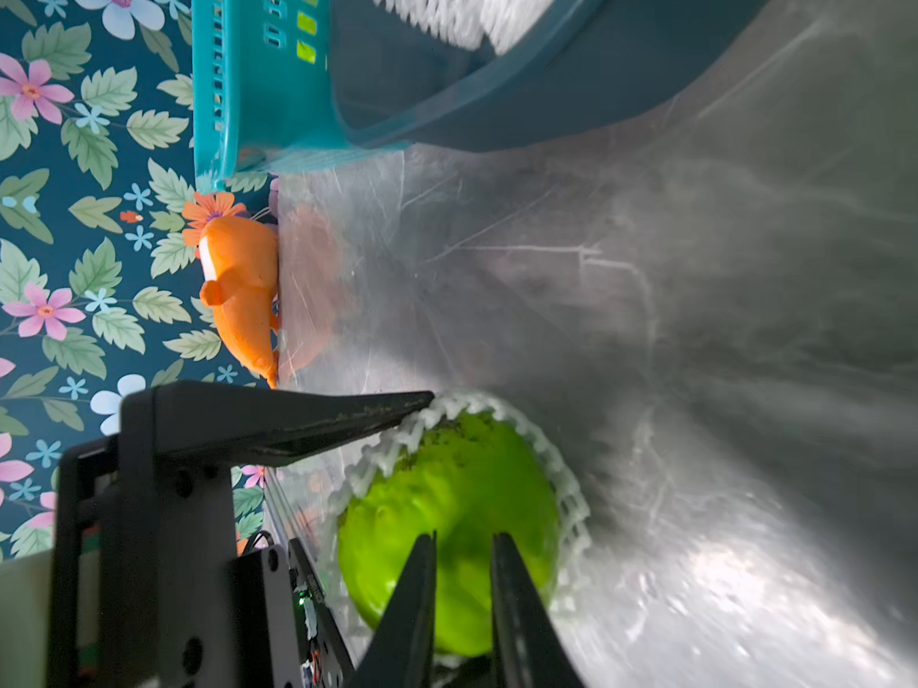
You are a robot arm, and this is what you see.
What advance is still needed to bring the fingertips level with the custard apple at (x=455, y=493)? 2.1 cm
